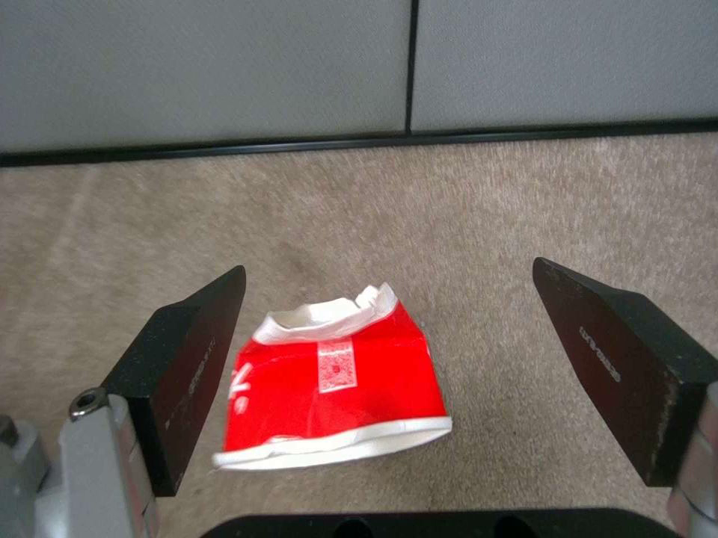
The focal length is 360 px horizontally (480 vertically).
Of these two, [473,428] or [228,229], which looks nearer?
[473,428]

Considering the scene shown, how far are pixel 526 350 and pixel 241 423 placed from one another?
9.24 inches

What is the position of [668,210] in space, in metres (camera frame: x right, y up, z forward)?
(0.324, 0.045, 0.381)

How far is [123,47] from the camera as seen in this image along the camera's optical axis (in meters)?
0.355

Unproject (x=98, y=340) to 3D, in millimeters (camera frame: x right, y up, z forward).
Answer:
(-227, -48, 314)

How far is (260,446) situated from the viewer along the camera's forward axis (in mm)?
252

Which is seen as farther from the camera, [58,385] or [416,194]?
[416,194]

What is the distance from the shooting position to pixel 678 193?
391 mm

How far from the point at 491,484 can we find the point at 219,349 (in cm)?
23.1

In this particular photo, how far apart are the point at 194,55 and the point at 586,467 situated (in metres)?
0.438

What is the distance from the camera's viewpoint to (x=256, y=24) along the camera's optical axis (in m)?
0.346

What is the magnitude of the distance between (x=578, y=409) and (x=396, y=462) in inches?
5.83

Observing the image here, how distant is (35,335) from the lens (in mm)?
316

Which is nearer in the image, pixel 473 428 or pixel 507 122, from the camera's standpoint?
pixel 473 428

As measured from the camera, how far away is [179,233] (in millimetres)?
371

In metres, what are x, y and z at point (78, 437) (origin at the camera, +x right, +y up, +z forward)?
(-0.051, -0.023, 0.065)

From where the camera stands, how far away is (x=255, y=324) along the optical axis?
1.057ft

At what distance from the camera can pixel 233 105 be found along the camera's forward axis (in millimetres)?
401

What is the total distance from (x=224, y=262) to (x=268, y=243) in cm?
4.4

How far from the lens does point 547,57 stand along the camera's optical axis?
38.0 centimetres

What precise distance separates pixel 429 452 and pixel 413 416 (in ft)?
0.097
